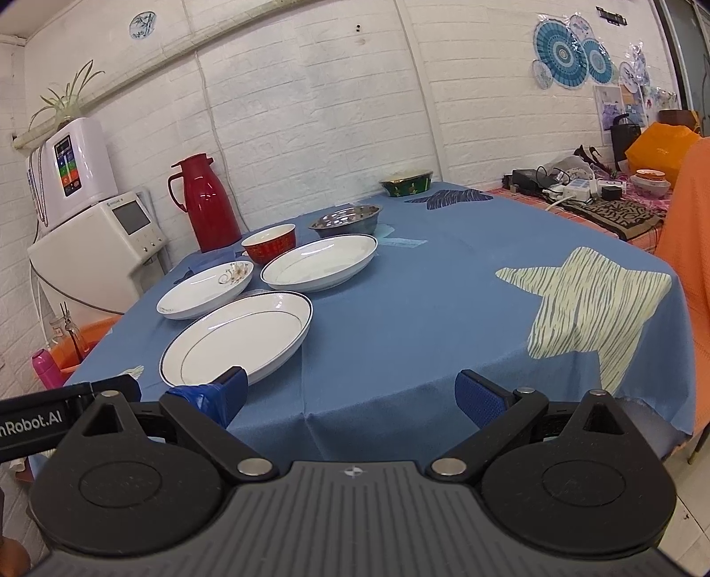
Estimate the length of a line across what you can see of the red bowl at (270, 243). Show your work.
Real size ≈ 9.7 cm
Edges: (248, 255), (295, 229)
Apparent size = √((295 − 248)² + (255 − 229)²) = 54 px
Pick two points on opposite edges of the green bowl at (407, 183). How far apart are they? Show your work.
Real size ≈ 13.3 cm
Edges: (385, 189), (431, 181)
Apparent size = √((431 − 385)² + (189 − 181)²) = 47 px
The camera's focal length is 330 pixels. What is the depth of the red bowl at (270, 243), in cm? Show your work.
Depth = focal length × real size / apparent size = 330 × 9.7 / 54 = 59.3 cm
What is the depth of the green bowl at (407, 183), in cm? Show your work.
Depth = focal length × real size / apparent size = 330 × 13.3 / 47 = 93.4 cm
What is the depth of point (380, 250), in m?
0.526
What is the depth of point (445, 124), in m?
0.979
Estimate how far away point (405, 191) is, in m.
0.900
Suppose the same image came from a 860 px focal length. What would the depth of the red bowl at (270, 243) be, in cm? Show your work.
Depth = focal length × real size / apparent size = 860 × 9.7 / 54 = 154.5 cm
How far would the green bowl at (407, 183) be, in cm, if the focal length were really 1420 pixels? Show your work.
Depth = focal length × real size / apparent size = 1420 × 13.3 / 47 = 401.8 cm
